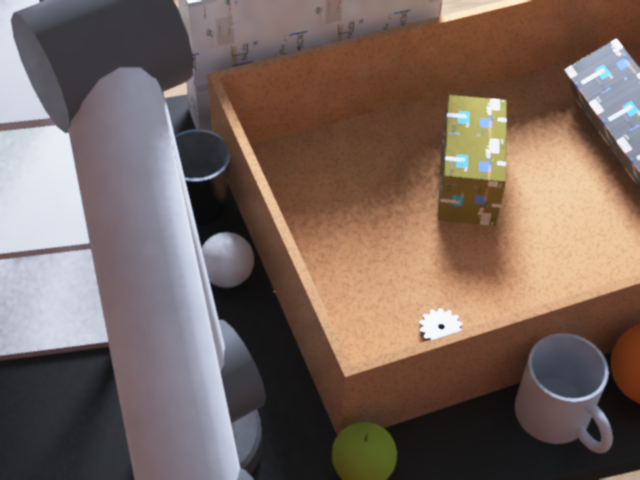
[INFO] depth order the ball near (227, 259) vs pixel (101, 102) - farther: The ball near (227, 259).
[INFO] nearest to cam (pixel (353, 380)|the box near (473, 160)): Pixel (353, 380).
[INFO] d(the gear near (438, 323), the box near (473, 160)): 181 mm.
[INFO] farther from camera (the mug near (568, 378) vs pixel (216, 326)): The mug near (568, 378).
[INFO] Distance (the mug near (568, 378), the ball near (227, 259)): 358 mm.
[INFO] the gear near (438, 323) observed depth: 1151 mm.
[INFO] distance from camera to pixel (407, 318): 1166 mm.
